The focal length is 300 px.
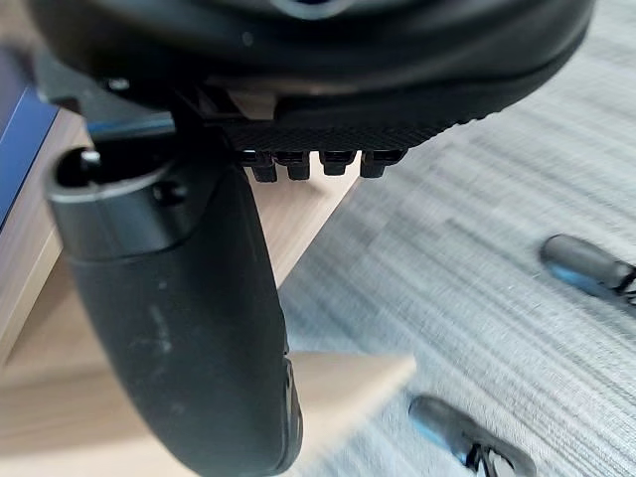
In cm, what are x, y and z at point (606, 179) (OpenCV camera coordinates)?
(46.0, -10.0, 48.3)

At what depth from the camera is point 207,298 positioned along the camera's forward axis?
55 millimetres

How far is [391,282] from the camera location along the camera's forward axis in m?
0.611

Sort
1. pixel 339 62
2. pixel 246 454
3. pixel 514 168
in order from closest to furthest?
1. pixel 339 62
2. pixel 246 454
3. pixel 514 168

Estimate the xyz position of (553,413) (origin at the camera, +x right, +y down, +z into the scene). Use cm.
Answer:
(35.7, 26.8, 46.2)

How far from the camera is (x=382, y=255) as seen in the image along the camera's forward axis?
629mm

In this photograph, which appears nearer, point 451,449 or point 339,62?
point 339,62

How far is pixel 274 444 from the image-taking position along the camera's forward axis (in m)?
0.082

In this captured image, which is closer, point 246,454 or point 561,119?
point 246,454

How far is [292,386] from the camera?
0.289 ft

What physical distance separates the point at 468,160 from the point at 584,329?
342 millimetres

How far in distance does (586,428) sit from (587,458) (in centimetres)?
4.3

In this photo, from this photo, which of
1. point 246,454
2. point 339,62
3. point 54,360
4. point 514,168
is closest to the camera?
point 339,62

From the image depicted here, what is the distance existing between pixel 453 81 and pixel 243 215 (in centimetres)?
4.8

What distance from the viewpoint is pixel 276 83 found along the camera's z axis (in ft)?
0.170

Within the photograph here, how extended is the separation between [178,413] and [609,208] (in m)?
0.644

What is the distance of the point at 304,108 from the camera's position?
6.0cm

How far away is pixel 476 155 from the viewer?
582 mm

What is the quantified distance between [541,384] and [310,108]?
59.8 cm

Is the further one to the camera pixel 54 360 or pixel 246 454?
pixel 54 360

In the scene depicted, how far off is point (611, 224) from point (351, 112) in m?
0.606

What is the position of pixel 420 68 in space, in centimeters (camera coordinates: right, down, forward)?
(1.7, -3.0, 5.2)

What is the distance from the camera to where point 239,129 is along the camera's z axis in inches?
2.58
